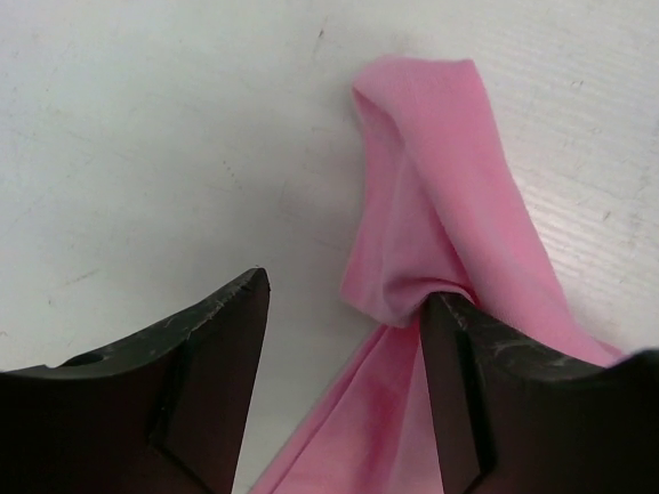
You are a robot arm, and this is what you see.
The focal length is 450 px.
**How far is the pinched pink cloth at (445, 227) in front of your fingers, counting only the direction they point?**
0.5 inches

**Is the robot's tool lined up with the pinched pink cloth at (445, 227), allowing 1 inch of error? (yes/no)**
no

